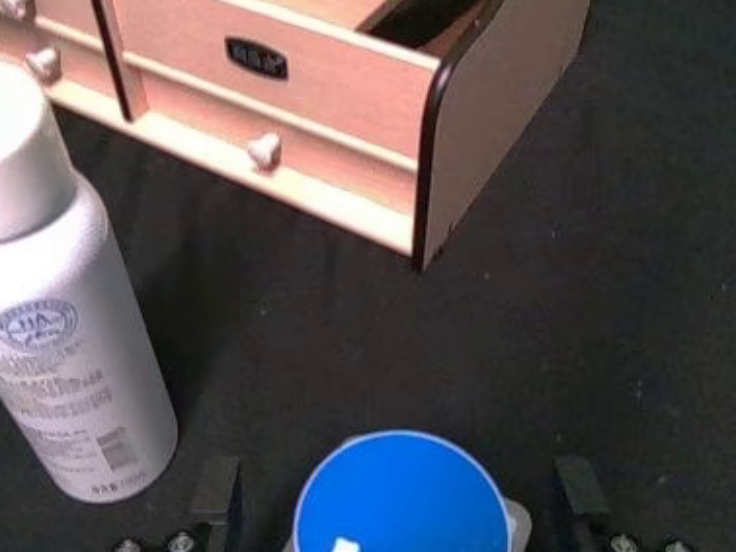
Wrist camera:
Query: Depth comparison between the spot at (567, 217) and the spot at (22, 197): which is farther?
Result: spot at (567, 217)
Query: Identify the one closer to the camera: the white bottle at (34, 315) or the spot at (252, 549).
Result: white bottle at (34, 315)
Query: Is the spot at (342, 65) farther from the camera than the spot at (252, 225), or is it the other way around?
Result: spot at (252, 225)
Query: Is the spot at (321, 39) more than 0.1 meters from where the picture was taken? Write 1 for yes and 0 for no.
Result: 1
